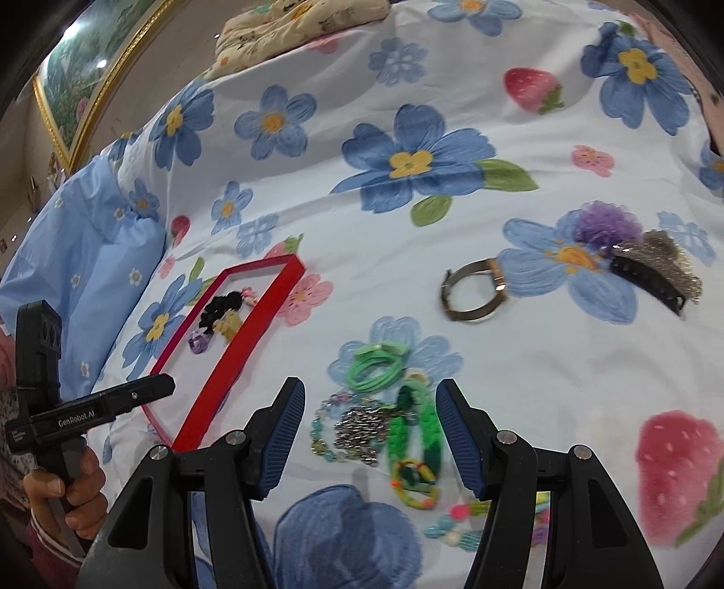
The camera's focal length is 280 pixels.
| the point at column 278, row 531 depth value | 132 millimetres |
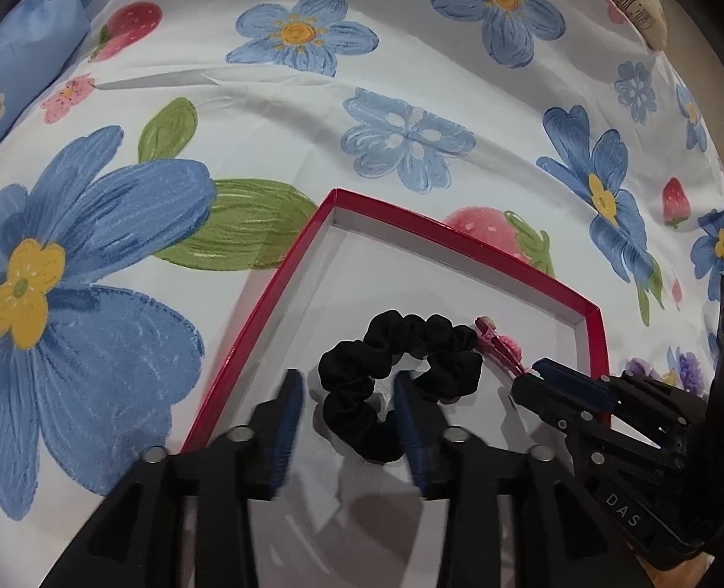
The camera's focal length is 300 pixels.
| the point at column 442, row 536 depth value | 104 millimetres |
